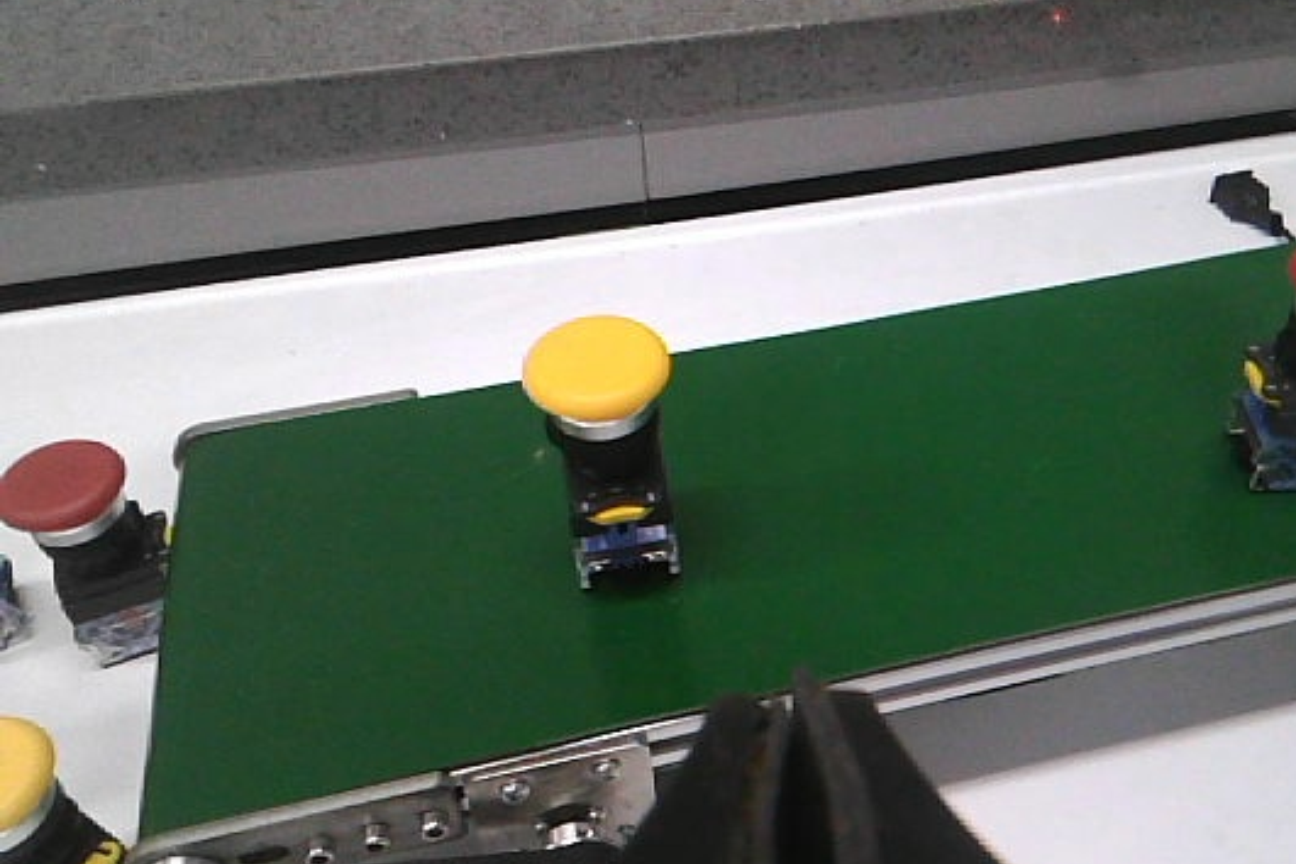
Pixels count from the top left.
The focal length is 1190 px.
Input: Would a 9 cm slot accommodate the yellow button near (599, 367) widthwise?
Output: yep
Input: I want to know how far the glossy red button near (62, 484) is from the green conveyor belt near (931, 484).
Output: 27.2 cm
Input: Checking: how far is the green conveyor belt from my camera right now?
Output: 38.0 cm
